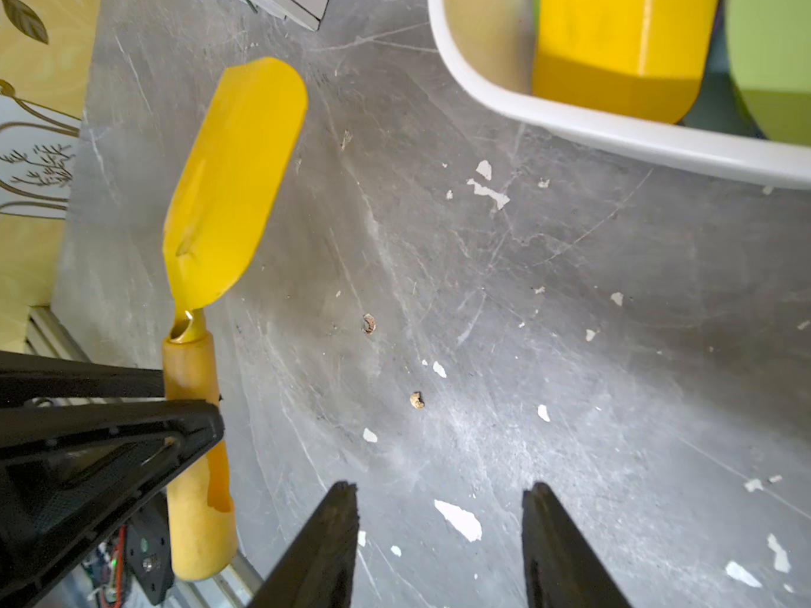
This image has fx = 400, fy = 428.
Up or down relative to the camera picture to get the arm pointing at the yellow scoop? up
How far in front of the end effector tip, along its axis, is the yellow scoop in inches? roughly 3.1 inches
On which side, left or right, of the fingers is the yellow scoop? left
